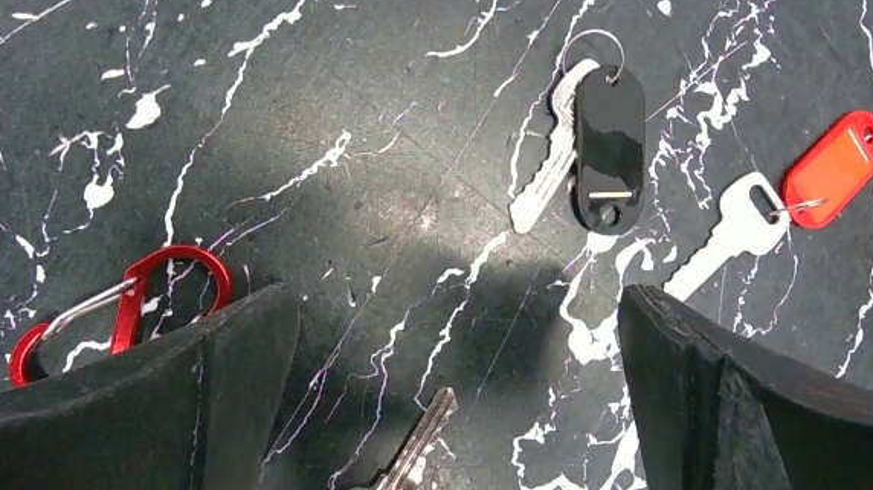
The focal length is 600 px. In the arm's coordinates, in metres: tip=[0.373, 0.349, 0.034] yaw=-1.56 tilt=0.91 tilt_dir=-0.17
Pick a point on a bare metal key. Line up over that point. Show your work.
Bare metal key: at (527, 206)
Where the gripper would land: (445, 289)
Gap right in the image ≈ 0.023 m
Gap up in the image ≈ 0.023 m
Image right, in the arm's axes = (cos(yaw), sin(yaw)) = (cos(-1.56), sin(-1.56)) = (0.011, -1.000)
Image up, in the arm's axes = (-sin(yaw), cos(yaw)) = (1.000, 0.011)
Move = gap right × image right + gap up × image up = 0.023 × (0.011, -1.000) + 0.023 × (1.000, 0.011) = (0.023, -0.023) m
Goal = tip + move = (0.373, 0.349) + (0.023, -0.023) = (0.396, 0.326) m
Length of the move = √(0.023² + (-0.023)²) = 0.033 m
Lined up to begin with (within 0.02 m)? 0.033 ≥ 0.02, so no
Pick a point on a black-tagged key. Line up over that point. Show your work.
Black-tagged key: at (608, 106)
Where the gripper would land: (445, 289)
Gap right in the image ≈ 0.046 m
Gap up in the image ≈ 0.052 m
Image right, in the arm's axes = (cos(yaw), sin(yaw)) = (cos(-1.56), sin(-1.56)) = (0.011, -1.000)
Image up, in the arm's axes = (-sin(yaw), cos(yaw)) = (1.000, 0.011)
Move = gap right × image right + gap up × image up = 0.046 × (0.011, -1.000) + 0.052 × (1.000, 0.011) = (0.053, -0.045) m
Goal = tip + move = (0.373, 0.349) + (0.053, -0.045) = (0.426, 0.304) m
Length of the move = √(0.053² + (-0.045)²) = 0.070 m
Lined up to begin with (within 0.02 m)? 0.070 ≥ 0.02, so no
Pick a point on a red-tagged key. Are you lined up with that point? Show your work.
Red-tagged key: at (832, 171)
Where the gripper would land: (445, 289)
Gap right in the image ≈ 0.128 m
Gap up in the image ≈ 0.036 m
Image right, in the arm's axes = (cos(yaw), sin(yaw)) = (cos(-1.56), sin(-1.56)) = (0.011, -1.000)
Image up, in the arm's axes = (-sin(yaw), cos(yaw)) = (1.000, 0.011)
Move = gap right × image right + gap up × image up = 0.128 × (0.011, -1.000) + 0.036 × (1.000, 0.011) = (0.037, -0.128) m
Goal = tip + move = (0.373, 0.349) + (0.037, -0.128) = (0.410, 0.221) m
Length of the move = √(0.037² + (-0.128)²) = 0.133 m
Lined up (within 0.02 m)? 0.133 ≥ 0.02, so no
